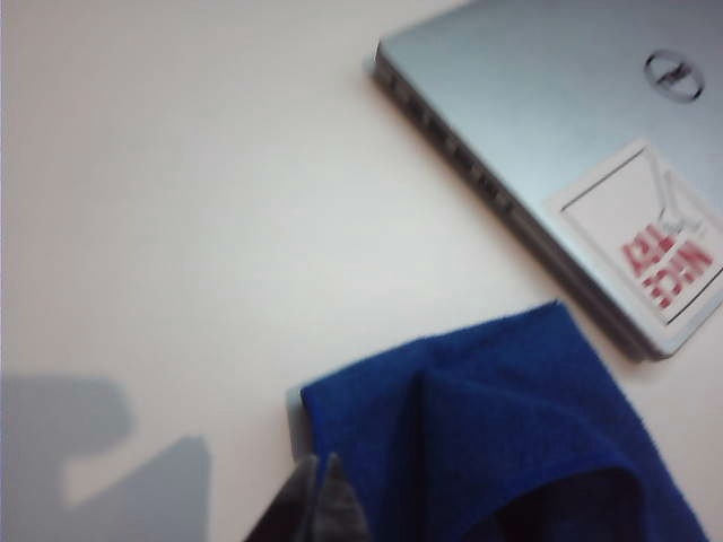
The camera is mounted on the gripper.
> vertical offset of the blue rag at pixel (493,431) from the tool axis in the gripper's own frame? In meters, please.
0.06 m down
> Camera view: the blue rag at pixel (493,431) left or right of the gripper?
right
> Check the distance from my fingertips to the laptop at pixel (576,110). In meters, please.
0.27 m
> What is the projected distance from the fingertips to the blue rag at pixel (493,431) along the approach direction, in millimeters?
65 mm
